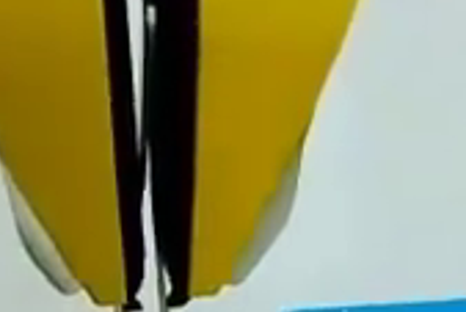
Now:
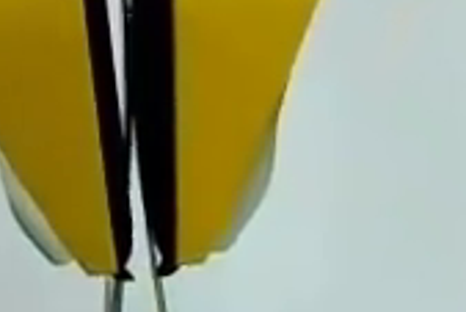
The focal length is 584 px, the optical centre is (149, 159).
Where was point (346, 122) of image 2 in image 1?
[376, 95]
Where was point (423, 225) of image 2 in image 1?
[455, 189]
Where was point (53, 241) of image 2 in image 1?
moved
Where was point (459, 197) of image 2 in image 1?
out of view
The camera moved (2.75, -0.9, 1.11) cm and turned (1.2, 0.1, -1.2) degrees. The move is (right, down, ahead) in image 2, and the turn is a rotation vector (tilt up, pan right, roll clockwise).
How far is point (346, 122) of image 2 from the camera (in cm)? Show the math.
In image 1: (376, 95)
Lens distortion: too large to triangulate
Depth by eye ~ 38.4 cm
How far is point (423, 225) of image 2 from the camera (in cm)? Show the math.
In image 1: (455, 189)
Lens distortion: too large to triangulate
Depth by eye ~ 31.7 cm
